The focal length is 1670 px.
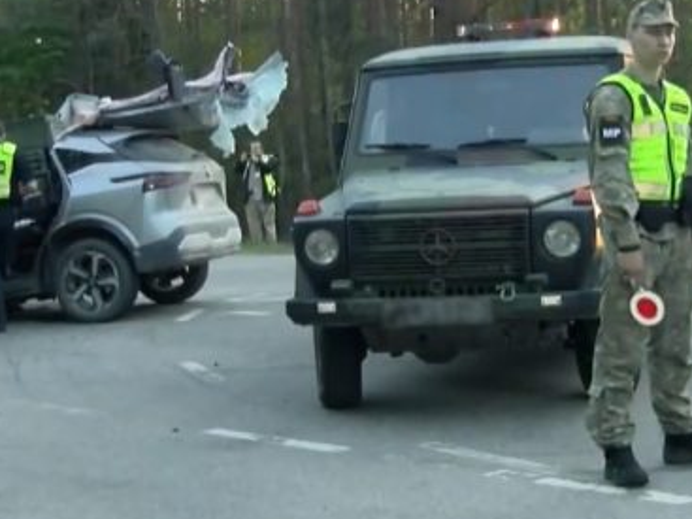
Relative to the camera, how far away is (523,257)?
9.02m

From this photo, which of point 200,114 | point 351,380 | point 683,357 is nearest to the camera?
point 683,357

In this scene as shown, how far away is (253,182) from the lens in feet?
102

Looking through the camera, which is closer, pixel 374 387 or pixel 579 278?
pixel 579 278

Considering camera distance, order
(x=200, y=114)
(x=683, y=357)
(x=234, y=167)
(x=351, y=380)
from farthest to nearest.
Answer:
(x=234, y=167) → (x=200, y=114) → (x=351, y=380) → (x=683, y=357)

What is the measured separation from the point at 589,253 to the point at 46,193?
23.0ft

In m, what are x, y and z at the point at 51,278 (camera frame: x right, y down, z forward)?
(-2.69, 0.17, 15.35)

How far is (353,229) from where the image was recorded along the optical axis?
30.4ft

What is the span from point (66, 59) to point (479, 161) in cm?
3281

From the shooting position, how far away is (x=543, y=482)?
782 centimetres

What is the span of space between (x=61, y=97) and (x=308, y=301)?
33.9m

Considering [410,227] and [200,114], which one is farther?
[200,114]

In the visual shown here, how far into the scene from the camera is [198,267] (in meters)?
16.5

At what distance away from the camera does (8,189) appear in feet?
46.8

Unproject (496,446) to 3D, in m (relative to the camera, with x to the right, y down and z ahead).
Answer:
(0.79, 0.97, 8.77)

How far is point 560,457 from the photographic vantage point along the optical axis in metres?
8.34

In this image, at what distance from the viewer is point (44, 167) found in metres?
14.7

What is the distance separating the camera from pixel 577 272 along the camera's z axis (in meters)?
8.99

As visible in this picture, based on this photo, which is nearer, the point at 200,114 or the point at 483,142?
the point at 483,142

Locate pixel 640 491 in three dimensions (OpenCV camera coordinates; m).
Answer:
(1.31, 1.03, 7.49)

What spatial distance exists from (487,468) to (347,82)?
33912 mm

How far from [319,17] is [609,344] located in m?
34.3

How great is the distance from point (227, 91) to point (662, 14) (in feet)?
35.6
